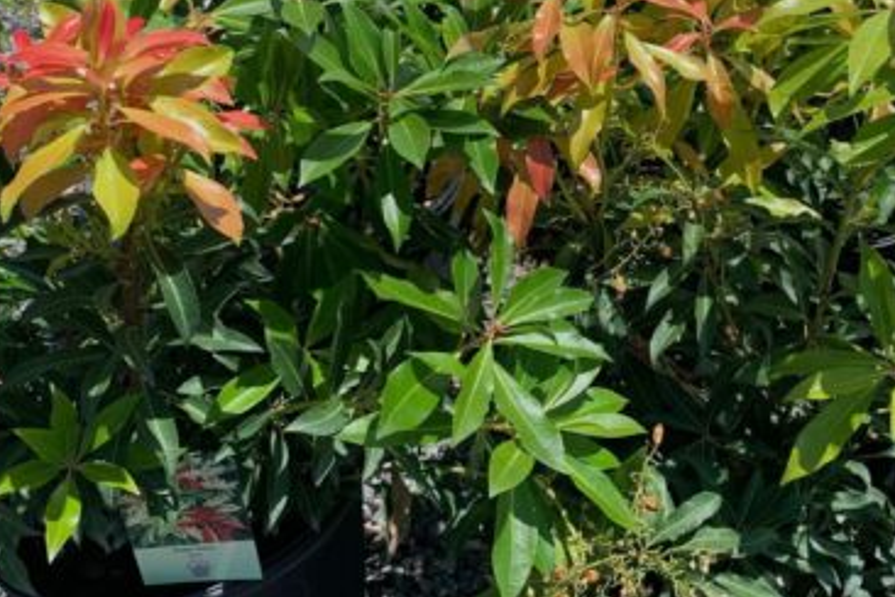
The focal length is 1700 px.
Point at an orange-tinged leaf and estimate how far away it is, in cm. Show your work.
Location: (204, 126)
Edge pixels: (155, 99), (253, 155)
Apparent size = sqrt((253 - 155)^2 + (155 - 99)^2) = 113 px
Real size: about 7.2 cm
Distance = focal length * real size / apparent size = 1700 * 7.2 / 113 = 108.3 cm
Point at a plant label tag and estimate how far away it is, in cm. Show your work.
Location: (194, 529)
Edge pixels: (138, 559), (240, 505)
Apparent size = sqrt((240 - 138)^2 + (559 - 505)^2) = 115 px
Real size: about 9.1 cm
Distance = focal length * real size / apparent size = 1700 * 9.1 / 115 = 134.5 cm
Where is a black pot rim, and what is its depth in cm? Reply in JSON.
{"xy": [206, 593], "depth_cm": 136.9}
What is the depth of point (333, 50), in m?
1.189
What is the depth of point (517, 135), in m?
1.240
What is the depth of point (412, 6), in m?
1.250
